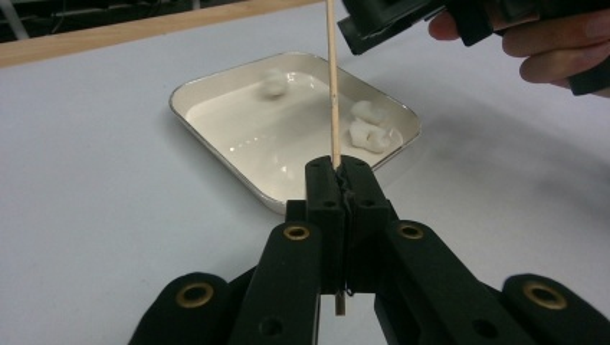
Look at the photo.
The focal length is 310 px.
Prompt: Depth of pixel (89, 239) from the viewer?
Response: 16.4 cm.

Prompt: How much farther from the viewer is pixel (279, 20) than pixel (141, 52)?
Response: 9.5 cm.

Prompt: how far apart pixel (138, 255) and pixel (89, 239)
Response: 2.9 cm.

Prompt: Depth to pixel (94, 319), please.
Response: 13.8 cm.

